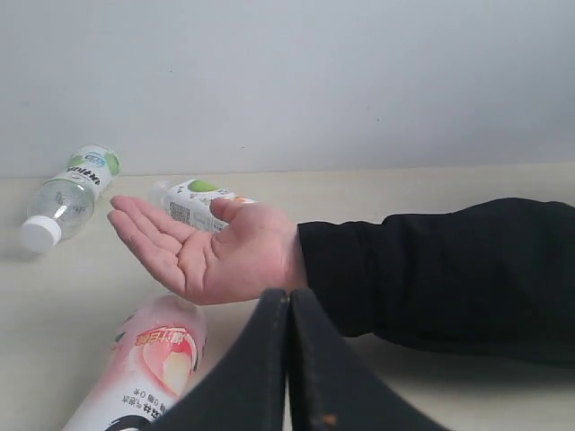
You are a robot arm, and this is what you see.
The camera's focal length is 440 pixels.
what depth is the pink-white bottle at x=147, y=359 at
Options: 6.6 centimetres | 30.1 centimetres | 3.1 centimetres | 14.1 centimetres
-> 30.1 centimetres
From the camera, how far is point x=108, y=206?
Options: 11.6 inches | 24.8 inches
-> 24.8 inches
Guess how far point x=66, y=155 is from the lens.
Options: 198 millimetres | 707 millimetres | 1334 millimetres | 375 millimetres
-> 707 millimetres
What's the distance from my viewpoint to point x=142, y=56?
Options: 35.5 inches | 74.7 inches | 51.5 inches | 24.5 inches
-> 24.5 inches
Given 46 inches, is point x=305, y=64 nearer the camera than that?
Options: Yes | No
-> Yes
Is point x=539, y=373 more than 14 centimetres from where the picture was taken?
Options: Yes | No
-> Yes
